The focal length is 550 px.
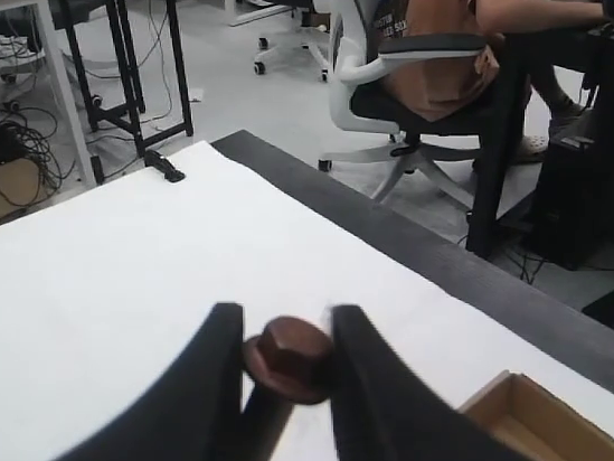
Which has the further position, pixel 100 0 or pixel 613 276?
pixel 100 0

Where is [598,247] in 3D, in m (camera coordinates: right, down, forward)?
(0.899, 0.051, 1.745)

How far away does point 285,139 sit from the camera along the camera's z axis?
7.574 ft

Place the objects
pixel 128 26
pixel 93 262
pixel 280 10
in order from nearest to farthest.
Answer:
pixel 93 262 < pixel 128 26 < pixel 280 10

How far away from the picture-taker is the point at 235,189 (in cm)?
69.9

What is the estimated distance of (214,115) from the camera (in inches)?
97.88

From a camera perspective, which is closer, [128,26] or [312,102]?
[128,26]

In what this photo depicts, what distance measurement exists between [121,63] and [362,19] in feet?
3.270

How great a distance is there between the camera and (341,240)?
620 millimetres

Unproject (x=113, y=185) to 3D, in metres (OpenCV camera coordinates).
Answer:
(-0.252, -0.059, 0.707)

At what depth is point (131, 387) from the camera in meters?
0.466

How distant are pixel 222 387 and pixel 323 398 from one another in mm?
32

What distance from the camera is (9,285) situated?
0.558 metres

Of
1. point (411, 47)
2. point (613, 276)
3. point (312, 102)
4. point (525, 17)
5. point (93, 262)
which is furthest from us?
point (312, 102)

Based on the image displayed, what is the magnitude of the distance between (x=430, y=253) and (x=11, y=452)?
42.4 centimetres

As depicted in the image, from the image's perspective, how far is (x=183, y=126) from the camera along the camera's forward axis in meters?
2.326

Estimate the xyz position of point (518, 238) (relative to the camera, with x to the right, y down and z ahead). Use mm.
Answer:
(656, 24, 1743)

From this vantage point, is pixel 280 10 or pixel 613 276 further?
pixel 280 10

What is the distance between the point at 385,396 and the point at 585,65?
1.287 metres

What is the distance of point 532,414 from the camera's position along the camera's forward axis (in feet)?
1.413

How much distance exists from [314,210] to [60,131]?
1.974 meters

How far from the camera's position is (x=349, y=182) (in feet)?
6.663

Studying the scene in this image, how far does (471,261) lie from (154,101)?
87.75 inches
